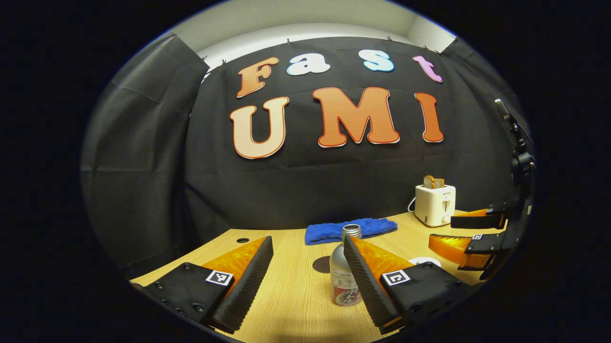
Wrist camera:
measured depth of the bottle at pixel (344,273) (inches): 6.7
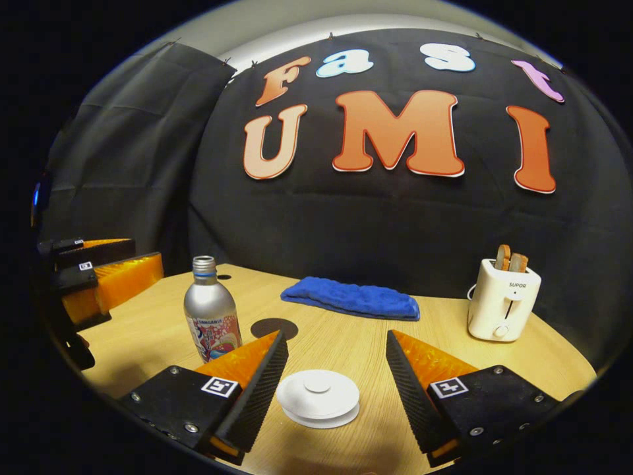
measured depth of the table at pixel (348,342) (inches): 13.8
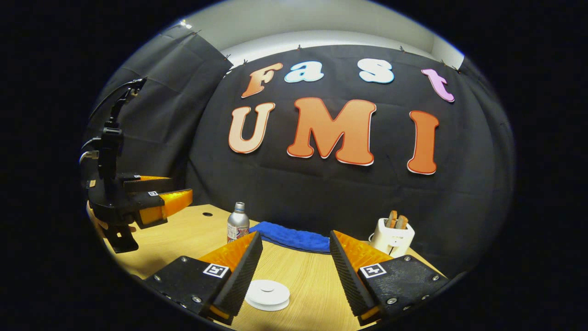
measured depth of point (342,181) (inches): 22.5
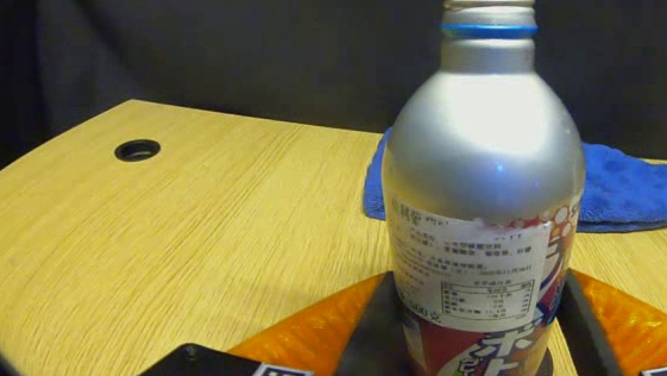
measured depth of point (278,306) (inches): 9.6
